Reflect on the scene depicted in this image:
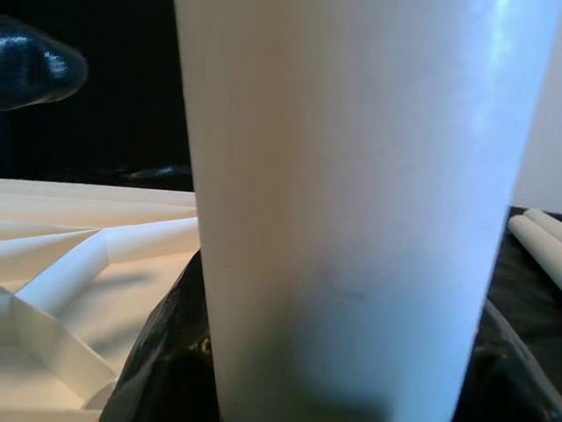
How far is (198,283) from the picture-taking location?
66 millimetres

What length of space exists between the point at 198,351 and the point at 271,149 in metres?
0.034

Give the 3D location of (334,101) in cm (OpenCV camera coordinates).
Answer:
(0.7, -1.4, 4.6)

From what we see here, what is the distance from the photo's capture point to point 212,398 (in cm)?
6.1

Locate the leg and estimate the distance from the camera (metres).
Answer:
(352,202), 0.050 metres

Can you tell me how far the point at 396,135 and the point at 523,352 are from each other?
0.043 metres

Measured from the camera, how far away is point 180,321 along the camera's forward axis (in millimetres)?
61

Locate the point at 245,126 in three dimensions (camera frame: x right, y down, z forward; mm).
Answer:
(-5, -11, 50)

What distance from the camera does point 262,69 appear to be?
4.6 centimetres

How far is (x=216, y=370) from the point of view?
5.9 cm

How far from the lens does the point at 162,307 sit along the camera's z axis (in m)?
0.064

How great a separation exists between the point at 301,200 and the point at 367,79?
1.8 centimetres

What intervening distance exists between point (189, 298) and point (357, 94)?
0.045 m

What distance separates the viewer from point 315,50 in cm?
4.4

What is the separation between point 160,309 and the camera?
64 mm
